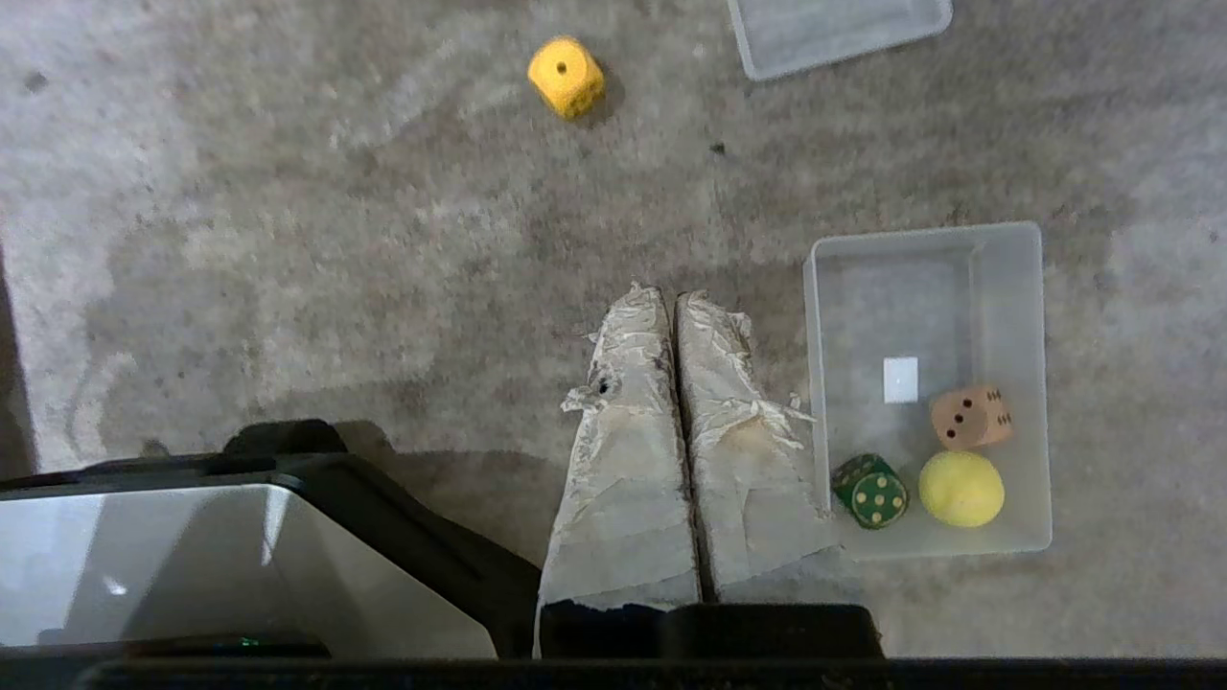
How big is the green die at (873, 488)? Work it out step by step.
Real span ≈ 4.9 cm
Opposite edges: (848, 508), (894, 473)
Span in the image = sqrt((894 - 848)^2 + (508 - 473)^2) = 58 px
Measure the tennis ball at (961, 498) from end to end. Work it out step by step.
Real span ≈ 6.4 cm
Opposite edges: (961, 451), (961, 526)
Span in the image = 526 - 451 = 75 px
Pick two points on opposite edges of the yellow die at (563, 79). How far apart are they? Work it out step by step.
Real span ≈ 5.3 cm
Opposite edges: (542, 95), (592, 58)
Span in the image = sqrt((592 - 542)^2 + (95 - 58)^2) = 62 px
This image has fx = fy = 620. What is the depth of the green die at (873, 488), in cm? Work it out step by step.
Depth = focal length * real span / span in the image = 620 * 4.9 / 58 = 52.4 cm
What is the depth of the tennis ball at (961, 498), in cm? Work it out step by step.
Depth = focal length * real span / span in the image = 620 * 6.4 / 75 = 52.9 cm
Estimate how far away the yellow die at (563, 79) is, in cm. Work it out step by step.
Depth = focal length * real span / span in the image = 620 * 5.3 / 62 = 53.0 cm
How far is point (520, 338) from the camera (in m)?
0.59
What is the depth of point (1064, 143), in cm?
54.8
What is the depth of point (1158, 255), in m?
0.55
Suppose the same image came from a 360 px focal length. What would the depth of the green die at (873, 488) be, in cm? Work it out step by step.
Depth = focal length * real span / span in the image = 360 * 4.9 / 58 = 30.4 cm
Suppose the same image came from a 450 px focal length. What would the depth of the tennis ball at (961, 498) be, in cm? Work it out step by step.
Depth = focal length * real span / span in the image = 450 * 6.4 / 75 = 38.4 cm
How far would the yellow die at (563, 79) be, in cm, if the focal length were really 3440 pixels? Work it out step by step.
Depth = focal length * real span / span in the image = 3440 * 5.3 / 62 = 294.1 cm
